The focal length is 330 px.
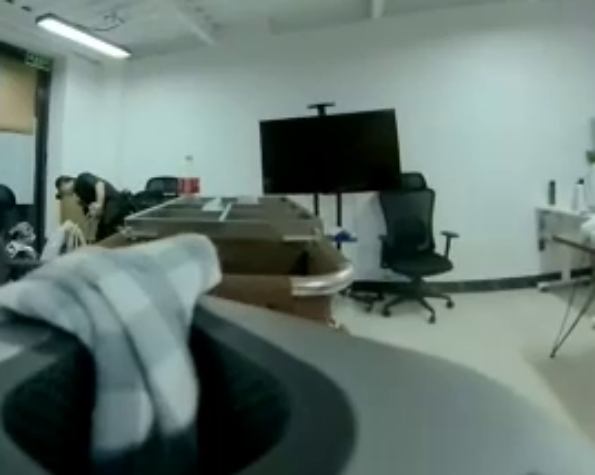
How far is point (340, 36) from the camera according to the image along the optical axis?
3.16m

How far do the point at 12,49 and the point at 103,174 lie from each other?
192.5cm

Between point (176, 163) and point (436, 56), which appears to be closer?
point (436, 56)

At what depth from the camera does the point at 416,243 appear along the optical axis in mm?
3327

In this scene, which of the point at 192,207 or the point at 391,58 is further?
the point at 391,58

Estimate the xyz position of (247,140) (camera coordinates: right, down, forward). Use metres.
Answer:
(-0.491, -0.998, 3.470)

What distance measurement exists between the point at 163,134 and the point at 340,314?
2.65 m

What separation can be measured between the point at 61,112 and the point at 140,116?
3.276ft

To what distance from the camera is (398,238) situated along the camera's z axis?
335.1 cm

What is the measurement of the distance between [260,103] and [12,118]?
110.99 inches

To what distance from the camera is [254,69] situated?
3318 mm

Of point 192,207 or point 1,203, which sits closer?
point 192,207

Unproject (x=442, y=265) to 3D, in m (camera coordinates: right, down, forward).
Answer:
(1.181, 0.258, 2.977)

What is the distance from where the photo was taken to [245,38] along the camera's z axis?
128.35 inches

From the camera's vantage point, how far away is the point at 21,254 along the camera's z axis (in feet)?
4.46

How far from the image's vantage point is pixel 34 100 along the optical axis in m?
2.77

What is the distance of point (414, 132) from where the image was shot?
3.25 metres

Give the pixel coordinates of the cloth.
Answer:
(120,338)
